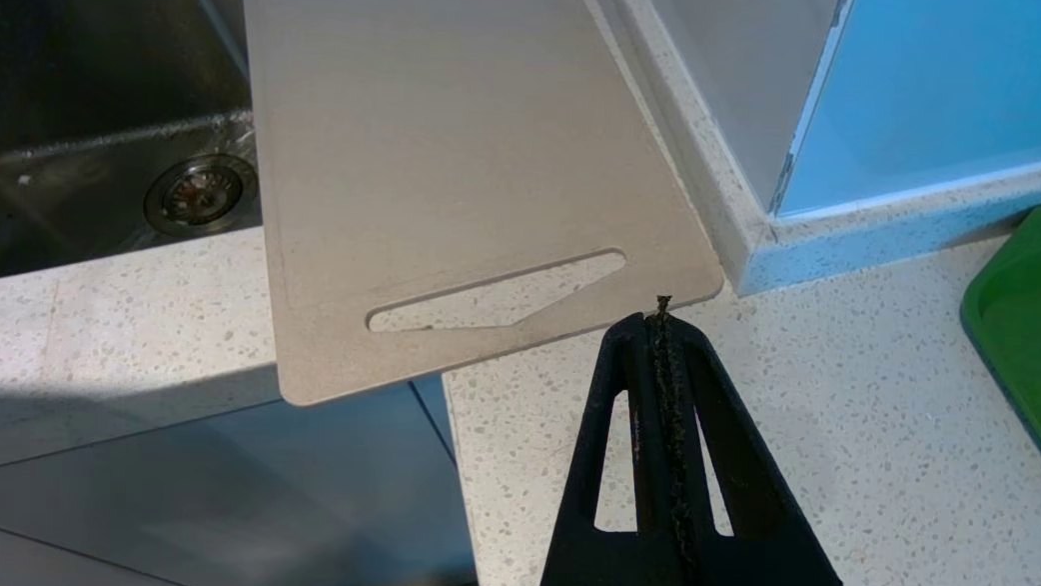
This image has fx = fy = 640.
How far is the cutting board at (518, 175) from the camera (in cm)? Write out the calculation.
Physical size ≈ 25.2 cm
Edge pixels: (263, 202), (666, 161)
Apparent size = √((666 − 263)² + (202 − 161)²) = 405 px
Distance = focal length × physical size / apparent size = 640 × 25.2 / 405 = 39.8 cm
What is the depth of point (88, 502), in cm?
43.7
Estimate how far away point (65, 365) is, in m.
0.347
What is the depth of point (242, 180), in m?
0.698
